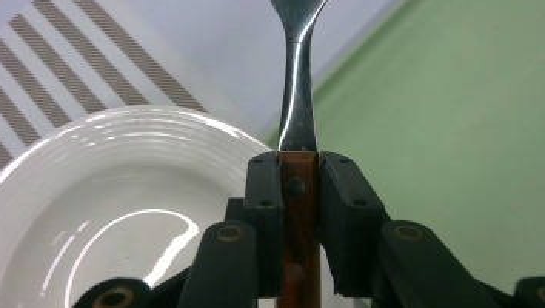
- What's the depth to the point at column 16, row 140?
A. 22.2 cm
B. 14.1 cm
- A.
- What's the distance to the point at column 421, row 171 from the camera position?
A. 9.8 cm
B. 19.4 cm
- B.
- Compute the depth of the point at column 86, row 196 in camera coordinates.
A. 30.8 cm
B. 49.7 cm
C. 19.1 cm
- C.
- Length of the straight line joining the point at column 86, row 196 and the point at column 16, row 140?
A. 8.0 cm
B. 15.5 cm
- A.
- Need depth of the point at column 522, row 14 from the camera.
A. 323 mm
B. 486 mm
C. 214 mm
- C.
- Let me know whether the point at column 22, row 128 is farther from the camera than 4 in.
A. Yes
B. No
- A.
